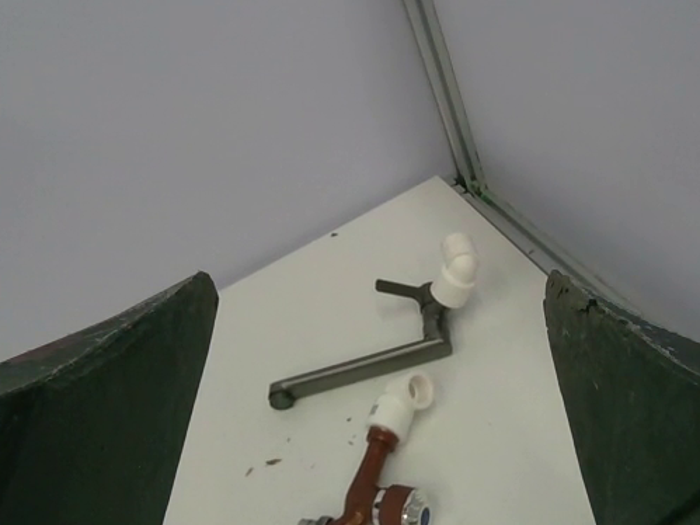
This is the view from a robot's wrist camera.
Q1. What width must the gripper clear to close on the white elbow fitting at [452, 288] (inches)?
A1. 1.3 inches

Q2. The white elbow fitting at [452, 288], length end to end (inches)?
A2. 2.8 inches

Q3. Distance, the white elbow fitting at [452, 288] to the red-brown faucet at [399, 510] (inches)?
A3. 7.9 inches

